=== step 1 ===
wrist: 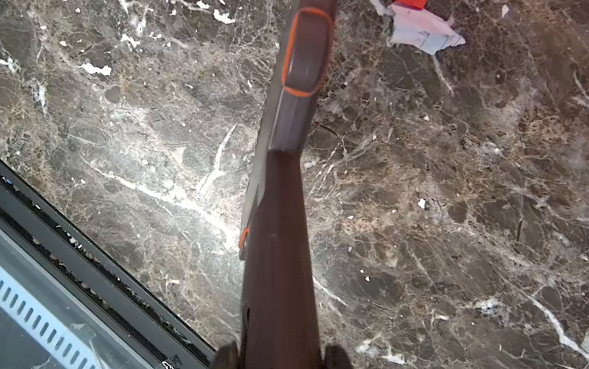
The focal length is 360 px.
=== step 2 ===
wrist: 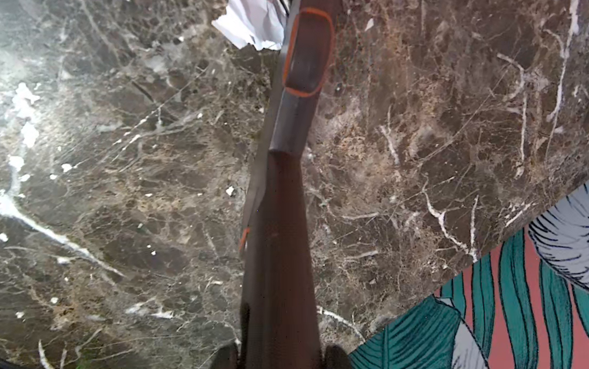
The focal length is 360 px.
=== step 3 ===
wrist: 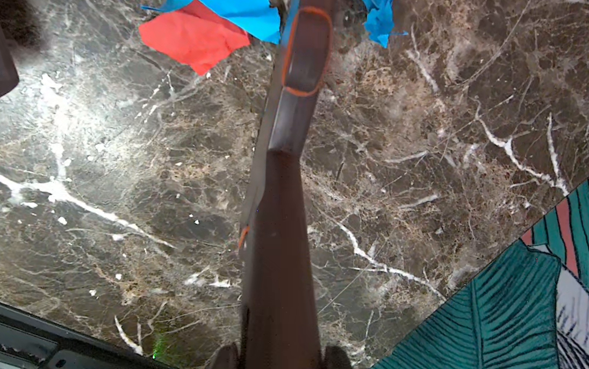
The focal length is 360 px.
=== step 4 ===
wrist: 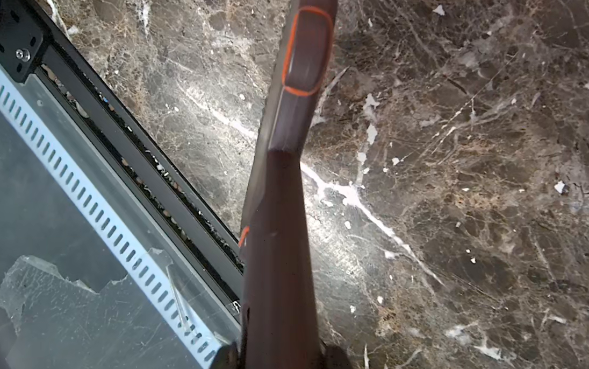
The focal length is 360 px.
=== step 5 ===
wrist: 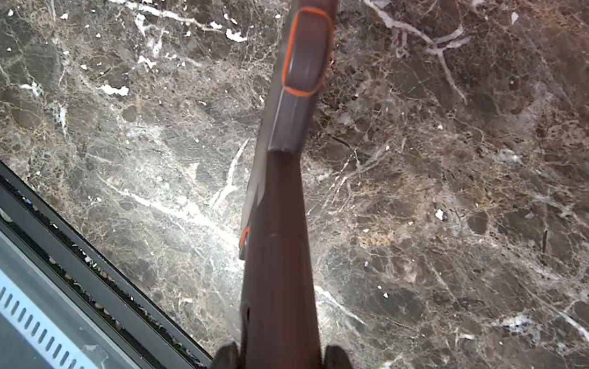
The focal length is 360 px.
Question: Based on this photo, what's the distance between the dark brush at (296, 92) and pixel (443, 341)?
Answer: roughly 27.0 centimeters

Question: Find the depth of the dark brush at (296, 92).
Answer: Close to 13.3 centimeters.

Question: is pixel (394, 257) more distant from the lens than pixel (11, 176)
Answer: No.

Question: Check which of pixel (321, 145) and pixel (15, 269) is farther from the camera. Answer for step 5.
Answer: Pixel (15, 269), by depth.

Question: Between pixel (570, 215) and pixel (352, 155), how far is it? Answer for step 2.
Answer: Close to 42.4 centimeters.

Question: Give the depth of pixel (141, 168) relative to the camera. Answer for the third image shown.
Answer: Depth: 26.9 centimeters.

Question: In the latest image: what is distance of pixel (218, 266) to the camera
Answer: It's about 34.8 centimeters away.

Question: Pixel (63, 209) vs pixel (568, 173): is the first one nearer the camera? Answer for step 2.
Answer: Yes.

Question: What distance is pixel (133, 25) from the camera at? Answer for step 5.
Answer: Close to 34.5 centimeters.

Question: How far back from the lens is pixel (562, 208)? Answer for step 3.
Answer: I'd say 49.1 centimeters.

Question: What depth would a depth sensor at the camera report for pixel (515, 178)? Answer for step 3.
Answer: The depth is 38.7 centimeters.

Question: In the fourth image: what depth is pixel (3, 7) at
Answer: Its depth is about 37.5 centimeters.

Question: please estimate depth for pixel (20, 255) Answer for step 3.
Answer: I'd estimate 27.7 centimeters.

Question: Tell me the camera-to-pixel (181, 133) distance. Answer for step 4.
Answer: It's about 35.4 centimeters away.

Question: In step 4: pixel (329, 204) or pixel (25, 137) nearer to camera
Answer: Pixel (329, 204) is closer.

